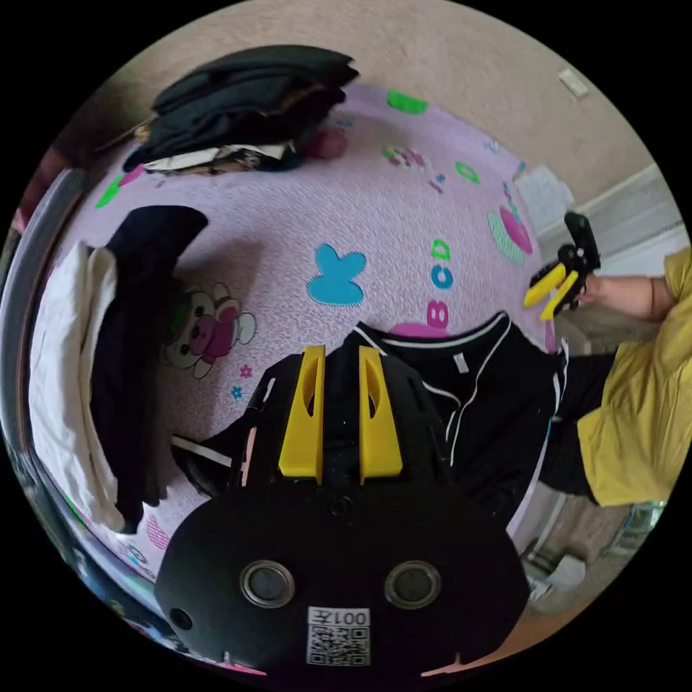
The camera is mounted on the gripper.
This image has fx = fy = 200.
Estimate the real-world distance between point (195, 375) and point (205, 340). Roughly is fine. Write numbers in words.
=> Five centimetres
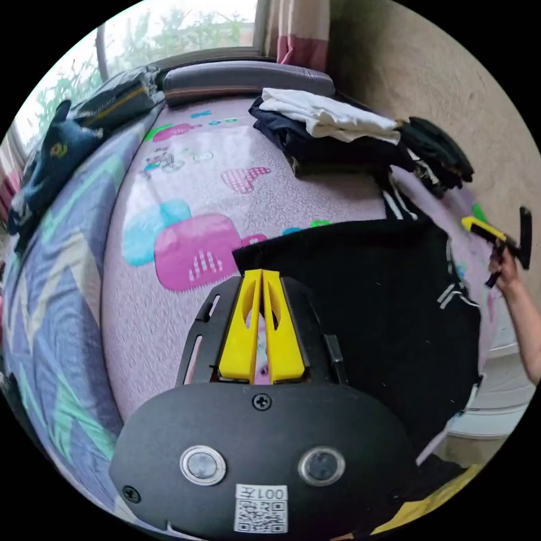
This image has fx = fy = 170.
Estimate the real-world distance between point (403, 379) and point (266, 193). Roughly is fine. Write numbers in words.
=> Forty-five centimetres
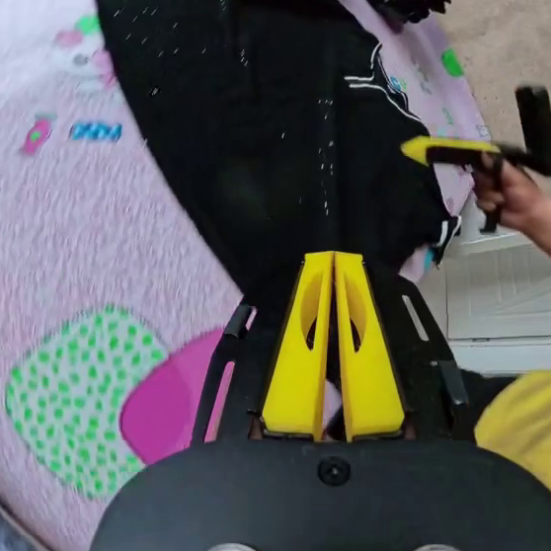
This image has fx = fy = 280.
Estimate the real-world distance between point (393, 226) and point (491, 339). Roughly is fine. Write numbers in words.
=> Two hundred six centimetres
